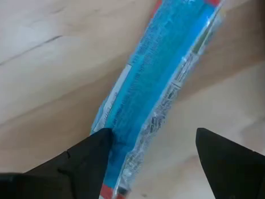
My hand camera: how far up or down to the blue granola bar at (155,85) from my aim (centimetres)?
Looks like 3.0 centimeters up.
